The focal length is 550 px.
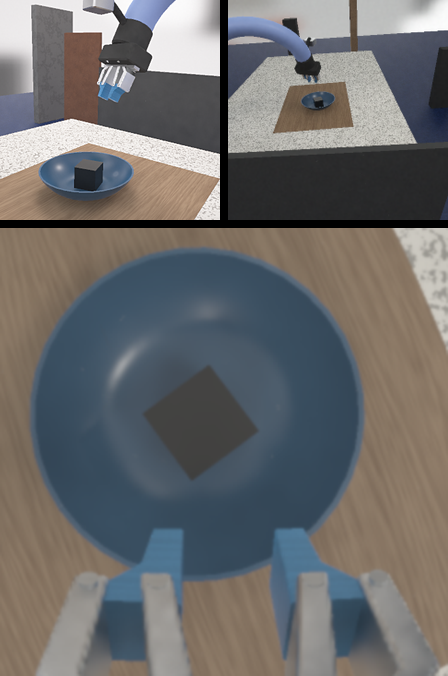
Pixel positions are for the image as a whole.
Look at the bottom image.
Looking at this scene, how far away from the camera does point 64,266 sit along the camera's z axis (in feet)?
0.986

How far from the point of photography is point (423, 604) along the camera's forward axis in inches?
11.92

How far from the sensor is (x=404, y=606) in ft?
0.364

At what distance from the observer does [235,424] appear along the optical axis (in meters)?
0.258
